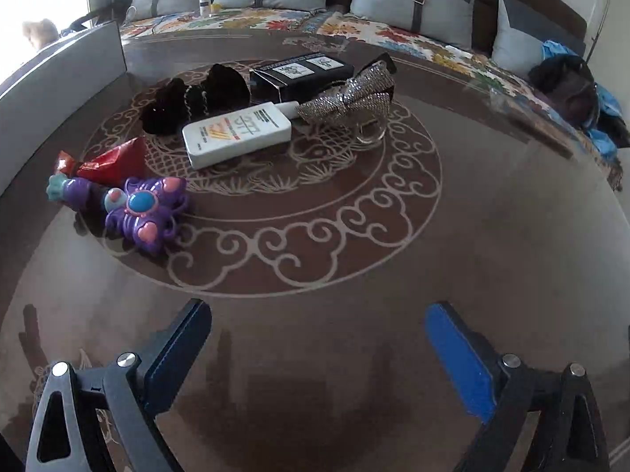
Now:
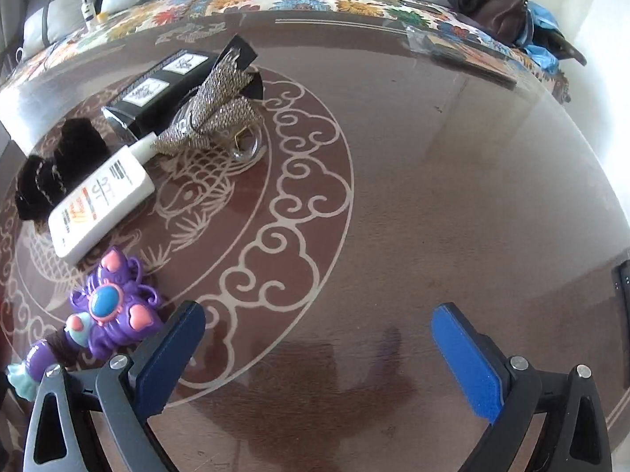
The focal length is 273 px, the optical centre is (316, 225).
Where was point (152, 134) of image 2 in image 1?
[295, 102]
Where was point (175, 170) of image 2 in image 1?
[308, 133]
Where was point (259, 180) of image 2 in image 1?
[375, 160]
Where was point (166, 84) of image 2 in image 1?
[312, 72]
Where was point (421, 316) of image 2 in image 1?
[480, 283]
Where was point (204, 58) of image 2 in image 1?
[341, 64]
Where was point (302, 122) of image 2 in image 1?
[408, 133]
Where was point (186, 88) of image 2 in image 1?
[327, 79]
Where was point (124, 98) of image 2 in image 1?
[274, 69]
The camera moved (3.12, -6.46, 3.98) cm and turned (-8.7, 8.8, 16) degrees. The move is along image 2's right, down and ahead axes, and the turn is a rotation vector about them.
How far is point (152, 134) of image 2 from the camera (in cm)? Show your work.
In image 1: (295, 102)
Lens distortion: too large to triangulate
Depth by eye ≈ 16.2 cm
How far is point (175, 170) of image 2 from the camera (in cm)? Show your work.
In image 1: (308, 133)
Lens distortion: too large to triangulate
Depth by eye ≈ 17.0 cm
